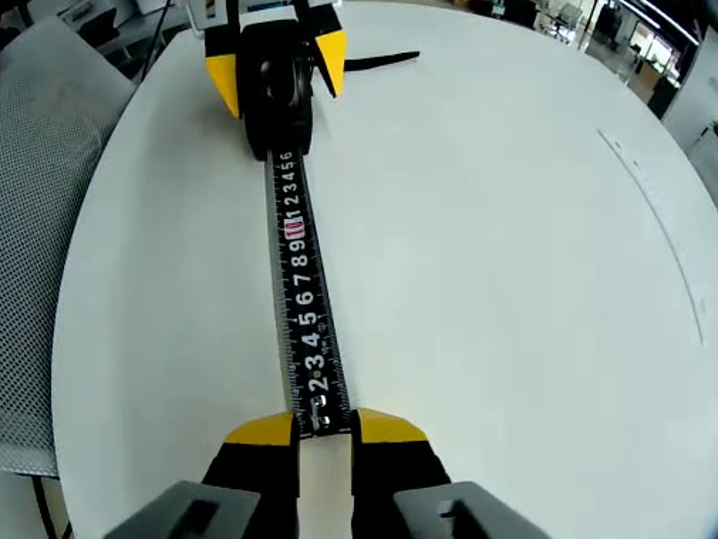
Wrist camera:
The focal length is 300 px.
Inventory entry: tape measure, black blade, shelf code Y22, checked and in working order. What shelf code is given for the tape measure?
Y22
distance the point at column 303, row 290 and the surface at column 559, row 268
16.6 centimetres
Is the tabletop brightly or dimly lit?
Brightly lit
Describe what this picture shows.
A gripper with black and yellow fingers holds the end of a black tape measure pulled out over a white table, with another black and yellow gripper at the tape's case.
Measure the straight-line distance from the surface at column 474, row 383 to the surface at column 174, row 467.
15.7 centimetres
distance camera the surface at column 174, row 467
10.4 centimetres
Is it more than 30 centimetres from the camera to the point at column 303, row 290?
nope
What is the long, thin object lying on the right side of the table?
A thin white strip
